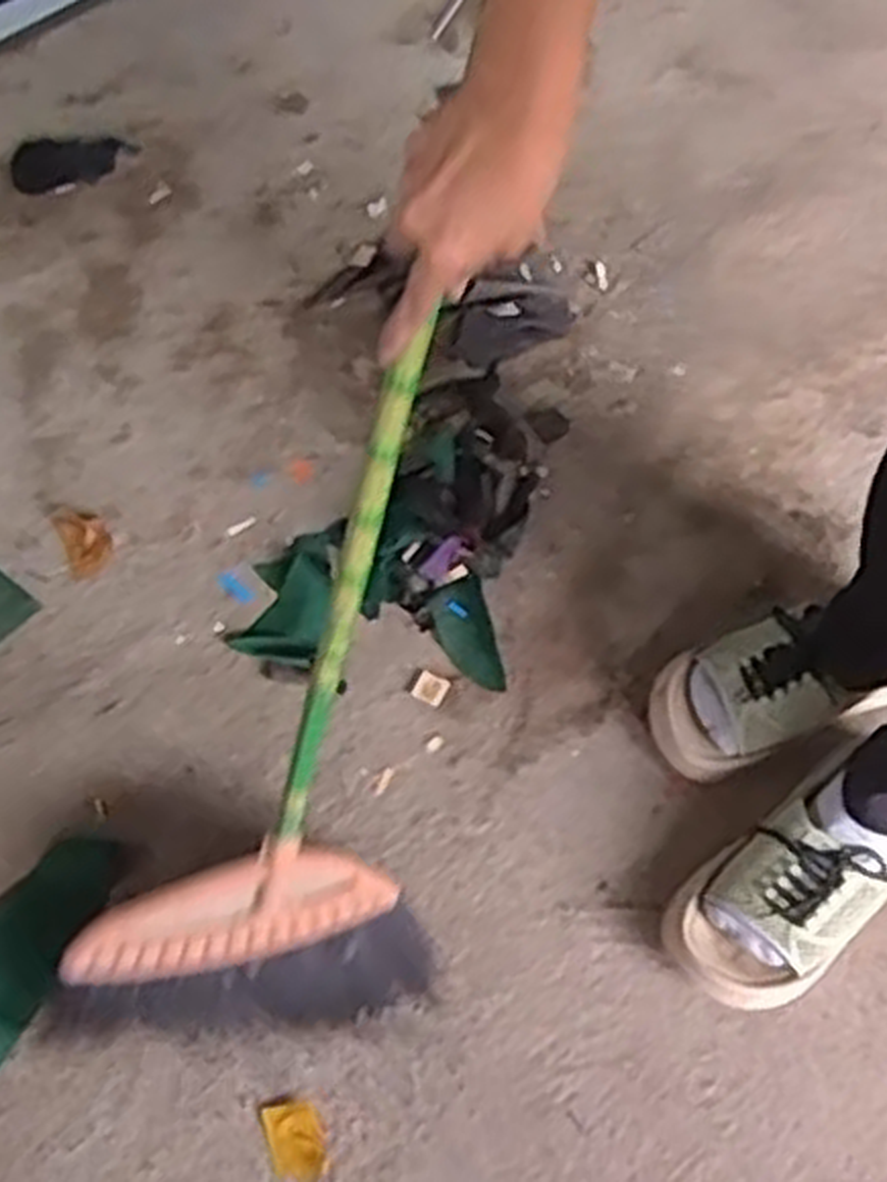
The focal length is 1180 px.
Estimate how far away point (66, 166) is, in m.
1.192
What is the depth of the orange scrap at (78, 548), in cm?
101.8
